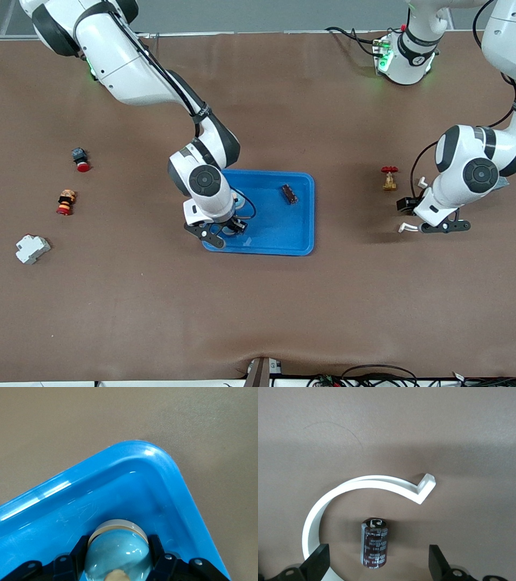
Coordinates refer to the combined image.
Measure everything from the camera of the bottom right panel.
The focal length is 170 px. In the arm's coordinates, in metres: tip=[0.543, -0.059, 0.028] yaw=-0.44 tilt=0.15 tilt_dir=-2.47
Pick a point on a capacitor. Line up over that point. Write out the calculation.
Capacitor: pixel (375, 543)
Spot straight below the gripper: (380, 548)
Error right in the image ~ -0.004 m
Error up in the image ~ 0.007 m
Image right, in the arm's axes = (cos(yaw), sin(yaw)) = (cos(-0.44), sin(-0.44)) = (0.905, -0.426)
Image up, in the arm's axes = (-sin(yaw), cos(yaw)) = (0.426, 0.905)
Move = error right * image right + error up * image up = -0.004 * (0.905, -0.426) + 0.007 * (0.426, 0.905) = (-0.001, 0.008) m
Target = tip + move = (0.543, -0.059) + (-0.001, 0.008) = (0.542, -0.051) m
Length of the move = sqrt((-0.001)**2 + 0.008**2) = 0.008 m
Already lined up (within 0.02 m)? 0.008 < 0.02, so yes
